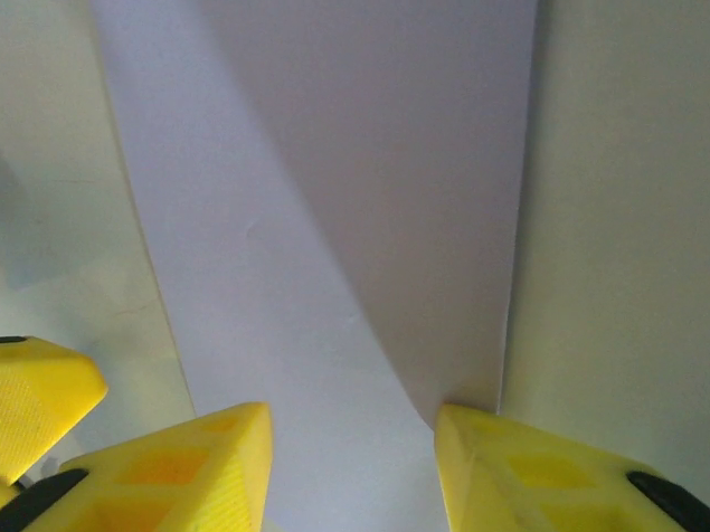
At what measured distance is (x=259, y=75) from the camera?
8.3cm

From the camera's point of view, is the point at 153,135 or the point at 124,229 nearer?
the point at 153,135

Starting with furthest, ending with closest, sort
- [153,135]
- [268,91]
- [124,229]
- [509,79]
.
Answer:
[124,229]
[153,135]
[268,91]
[509,79]

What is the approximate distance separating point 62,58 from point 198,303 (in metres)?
0.073

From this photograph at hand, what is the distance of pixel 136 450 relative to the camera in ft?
0.228

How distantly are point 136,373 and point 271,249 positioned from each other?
0.102 meters

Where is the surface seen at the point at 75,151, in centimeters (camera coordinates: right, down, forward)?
(-8.2, -3.3, 12.7)

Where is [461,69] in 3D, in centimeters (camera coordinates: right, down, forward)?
(1.5, -2.9, 6.4)

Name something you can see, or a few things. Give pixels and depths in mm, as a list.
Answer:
- paper (331,224): 87 mm

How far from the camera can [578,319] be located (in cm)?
6.9

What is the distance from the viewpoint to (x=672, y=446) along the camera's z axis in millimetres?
69

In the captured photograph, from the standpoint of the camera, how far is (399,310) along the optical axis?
0.087m

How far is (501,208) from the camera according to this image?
0.225ft

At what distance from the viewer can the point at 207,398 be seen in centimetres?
14.3

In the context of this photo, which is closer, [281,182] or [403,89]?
[403,89]

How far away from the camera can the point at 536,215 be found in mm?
66

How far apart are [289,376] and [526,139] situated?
8.2 centimetres

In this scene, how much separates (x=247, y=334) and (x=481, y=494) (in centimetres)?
7.2
